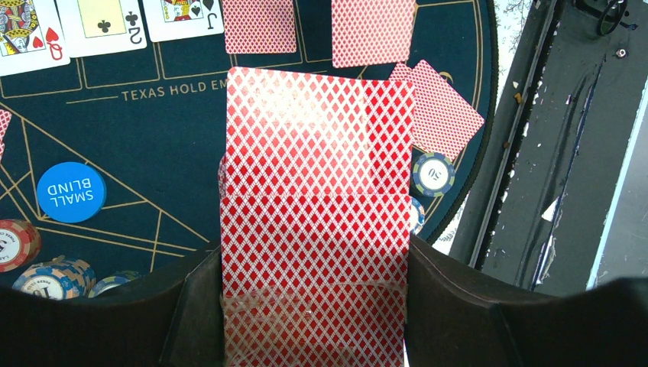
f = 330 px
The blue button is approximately 52mm in width.
